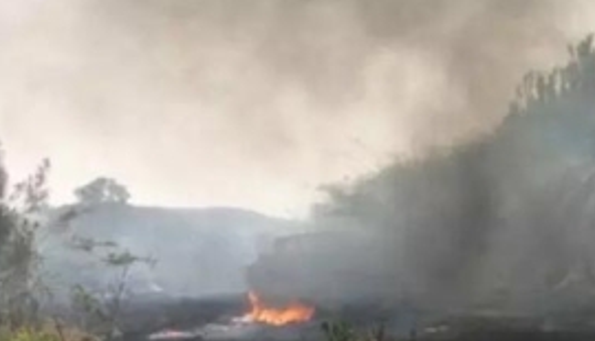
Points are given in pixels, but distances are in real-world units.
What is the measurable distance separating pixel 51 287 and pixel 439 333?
19.5 metres

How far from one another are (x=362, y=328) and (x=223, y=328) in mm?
17945

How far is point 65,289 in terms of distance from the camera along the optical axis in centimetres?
4987

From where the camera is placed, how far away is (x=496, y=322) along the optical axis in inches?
2544

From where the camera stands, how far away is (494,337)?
171 ft

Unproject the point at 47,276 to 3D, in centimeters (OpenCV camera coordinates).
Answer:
(-927, 395, 4696)

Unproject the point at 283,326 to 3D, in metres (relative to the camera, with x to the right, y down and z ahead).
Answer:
(-0.80, 9.44, 74.01)

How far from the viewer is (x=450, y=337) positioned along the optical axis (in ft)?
177

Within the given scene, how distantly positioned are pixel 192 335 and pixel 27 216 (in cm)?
2310

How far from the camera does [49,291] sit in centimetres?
4493

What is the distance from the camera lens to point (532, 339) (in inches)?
1967

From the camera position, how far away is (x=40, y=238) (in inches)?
1892

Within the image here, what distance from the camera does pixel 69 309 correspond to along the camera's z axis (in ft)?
152

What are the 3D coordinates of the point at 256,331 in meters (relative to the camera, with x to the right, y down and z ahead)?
(-2.30, 9.35, 71.49)

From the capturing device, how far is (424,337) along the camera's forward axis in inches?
2137
